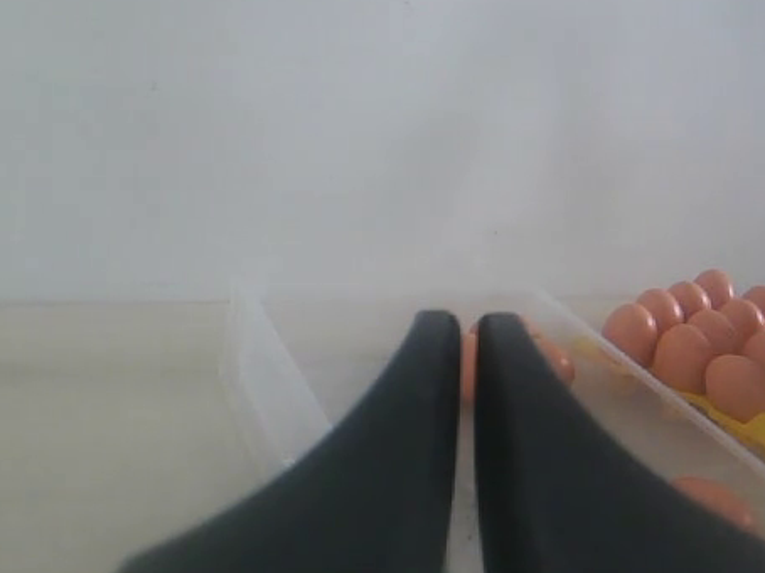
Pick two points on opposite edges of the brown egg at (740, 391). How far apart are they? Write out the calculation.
Physical span ≈ 4.3 cm
Edge pixels: (729, 415), (755, 363)
Span in the image = √((755 - 729)² + (415 - 363)²) = 58 px
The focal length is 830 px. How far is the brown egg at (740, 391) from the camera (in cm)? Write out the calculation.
Depth = focal length × physical span / span in the image = 830 × 4.3 / 58 = 61.5 cm
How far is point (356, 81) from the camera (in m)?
0.640
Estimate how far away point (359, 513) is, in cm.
6.5
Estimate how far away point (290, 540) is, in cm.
6.0
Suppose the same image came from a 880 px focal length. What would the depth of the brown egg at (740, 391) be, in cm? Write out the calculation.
Depth = focal length × physical span / span in the image = 880 × 4.3 / 58 = 65.2 cm
